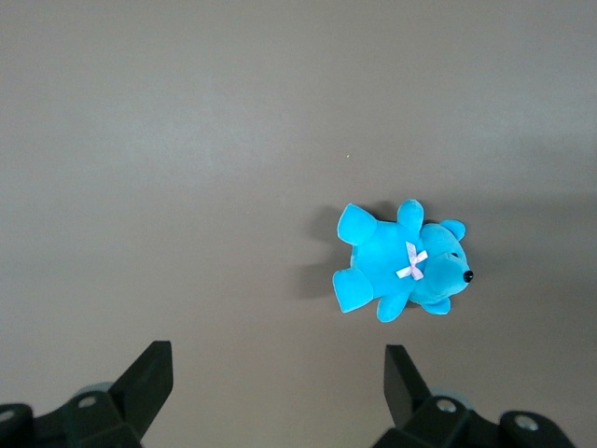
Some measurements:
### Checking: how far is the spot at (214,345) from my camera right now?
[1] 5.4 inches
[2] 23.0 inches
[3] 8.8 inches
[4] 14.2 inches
[2] 23.0 inches

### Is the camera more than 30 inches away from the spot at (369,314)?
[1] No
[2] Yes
[1] No

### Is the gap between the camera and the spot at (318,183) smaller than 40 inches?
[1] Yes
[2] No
[1] Yes

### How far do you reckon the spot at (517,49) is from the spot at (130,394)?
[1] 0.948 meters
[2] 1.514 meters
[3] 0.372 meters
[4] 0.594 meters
[4] 0.594 meters

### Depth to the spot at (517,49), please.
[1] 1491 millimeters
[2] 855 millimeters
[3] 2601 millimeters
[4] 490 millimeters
[4] 490 millimeters

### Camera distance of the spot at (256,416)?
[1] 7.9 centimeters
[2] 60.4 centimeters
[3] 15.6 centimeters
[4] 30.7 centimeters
[2] 60.4 centimeters

